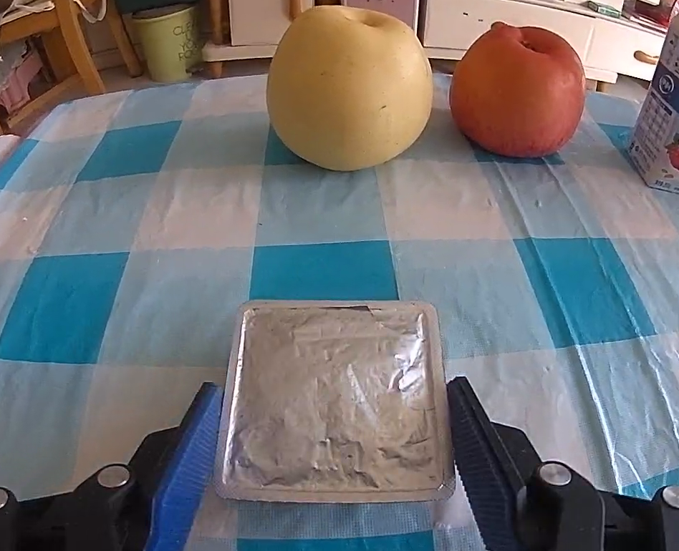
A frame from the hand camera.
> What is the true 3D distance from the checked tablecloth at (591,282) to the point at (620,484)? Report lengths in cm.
roughly 8.9 cm
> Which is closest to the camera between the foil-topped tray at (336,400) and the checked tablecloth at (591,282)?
It's the foil-topped tray.
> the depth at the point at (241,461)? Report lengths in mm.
Somewhere near 107 mm.
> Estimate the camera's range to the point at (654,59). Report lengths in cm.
It's roughly 110.7 cm from the lens.
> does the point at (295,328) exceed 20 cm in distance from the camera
No
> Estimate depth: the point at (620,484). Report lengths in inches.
Maybe 4.4 in.
